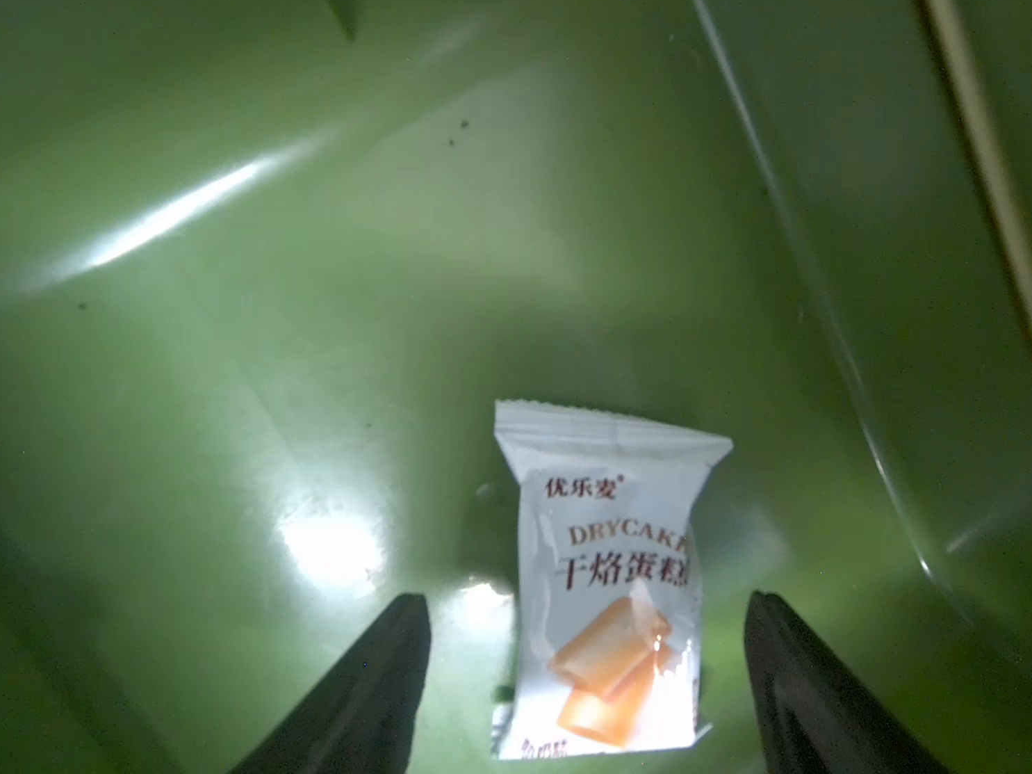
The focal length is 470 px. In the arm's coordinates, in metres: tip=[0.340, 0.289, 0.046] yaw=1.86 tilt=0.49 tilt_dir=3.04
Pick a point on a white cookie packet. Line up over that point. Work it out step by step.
White cookie packet: pixel (609, 575)
Where the gripper would land: (584, 605)
Error right in the image ≈ 0.005 m
Error up in the image ≈ 0.006 m
Image right, in the arm's axes = (cos(yaw), sin(yaw)) = (cos(1.86), sin(1.86)) = (-0.285, 0.958)
Image up, in the arm's axes = (-sin(yaw), cos(yaw)) = (-0.958, -0.285)
Move = error right × image right + error up × image up = 0.005 × (-0.285, 0.958) + 0.006 × (-0.958, -0.285) = (-0.007, 0.003) m
New position = tip + move = (0.340, 0.289) + (-0.007, 0.003) = (0.333, 0.292) m
Distance to move = √((-0.007)² + 0.003²) = 0.008 m
Lined up before moving (within 0.02 m)? 0.008 < 0.02, so yes
